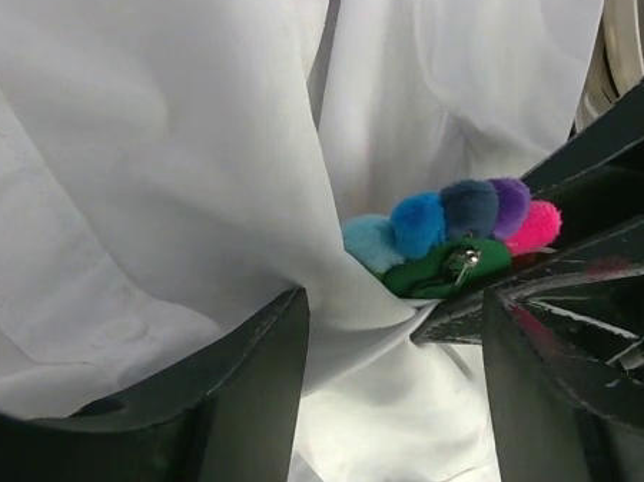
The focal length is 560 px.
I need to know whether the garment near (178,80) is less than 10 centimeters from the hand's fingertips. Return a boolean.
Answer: True
